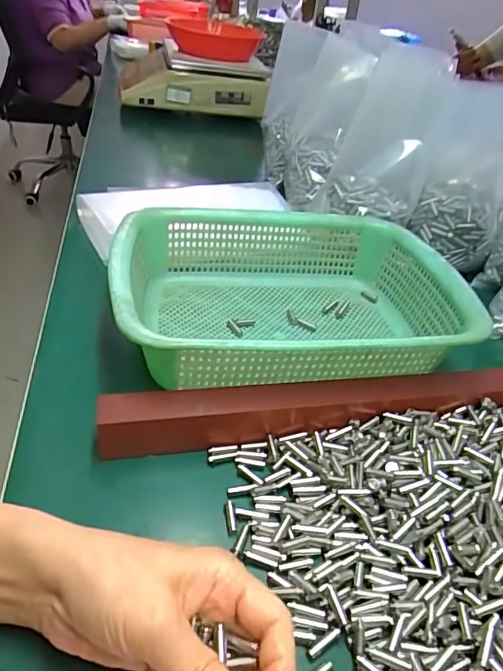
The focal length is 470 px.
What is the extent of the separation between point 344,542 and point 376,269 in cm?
31.5

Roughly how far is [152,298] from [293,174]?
1.115ft

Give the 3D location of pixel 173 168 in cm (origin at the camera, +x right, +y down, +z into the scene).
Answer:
(-18.2, -39.0, 110.0)

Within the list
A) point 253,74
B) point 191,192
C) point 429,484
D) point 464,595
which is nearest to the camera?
point 464,595

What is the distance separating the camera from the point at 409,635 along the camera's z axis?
0.815ft

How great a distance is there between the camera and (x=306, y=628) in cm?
24.5

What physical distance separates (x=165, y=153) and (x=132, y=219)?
702 mm

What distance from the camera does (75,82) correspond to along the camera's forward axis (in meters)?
2.027

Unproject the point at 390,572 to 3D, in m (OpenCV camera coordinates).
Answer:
(0.083, 0.142, 0.275)

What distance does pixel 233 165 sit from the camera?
1.083m

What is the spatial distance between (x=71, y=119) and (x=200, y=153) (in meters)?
1.443

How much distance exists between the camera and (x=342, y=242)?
1.673ft

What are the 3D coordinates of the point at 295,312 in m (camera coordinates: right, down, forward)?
(0.046, -0.025, 0.492)

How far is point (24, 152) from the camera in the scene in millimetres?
2308

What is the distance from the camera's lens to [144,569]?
20.2cm

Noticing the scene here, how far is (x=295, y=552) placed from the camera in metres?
0.278

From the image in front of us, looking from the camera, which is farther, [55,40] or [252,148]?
[55,40]

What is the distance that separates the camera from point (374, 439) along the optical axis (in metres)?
0.340

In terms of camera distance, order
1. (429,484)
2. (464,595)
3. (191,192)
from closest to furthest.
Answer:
(464,595) → (429,484) → (191,192)

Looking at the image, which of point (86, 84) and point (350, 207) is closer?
point (350, 207)

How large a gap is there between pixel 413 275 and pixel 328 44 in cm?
37.7

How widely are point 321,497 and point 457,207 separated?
40.1 centimetres

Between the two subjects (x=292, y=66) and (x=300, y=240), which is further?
(x=292, y=66)
